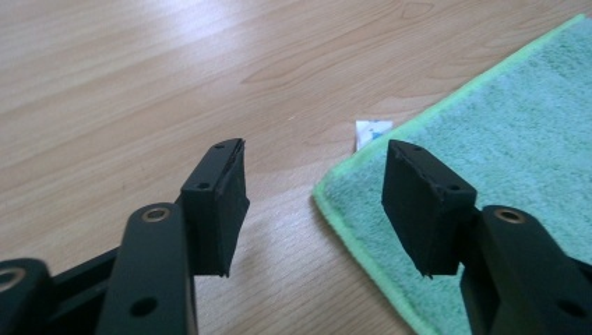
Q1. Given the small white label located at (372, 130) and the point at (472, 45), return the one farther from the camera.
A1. the point at (472, 45)

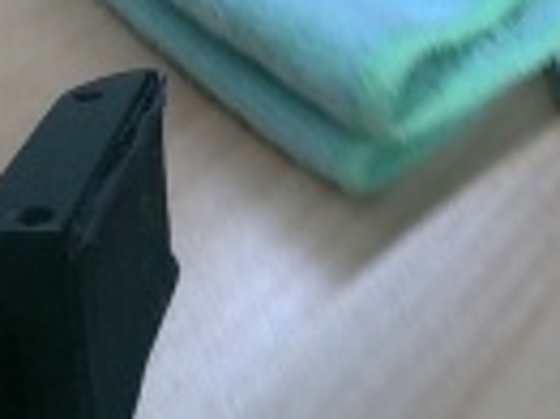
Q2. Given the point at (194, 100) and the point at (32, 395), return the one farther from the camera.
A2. the point at (194, 100)

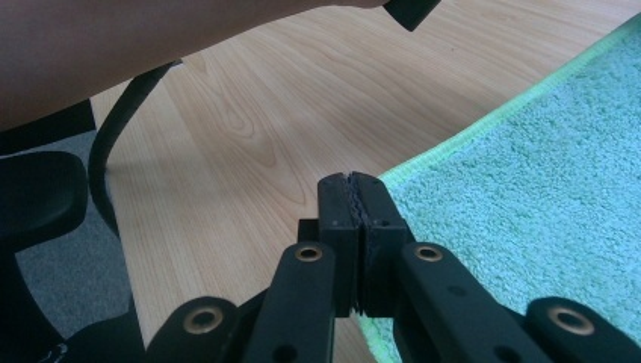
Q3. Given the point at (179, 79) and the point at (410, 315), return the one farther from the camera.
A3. the point at (179, 79)

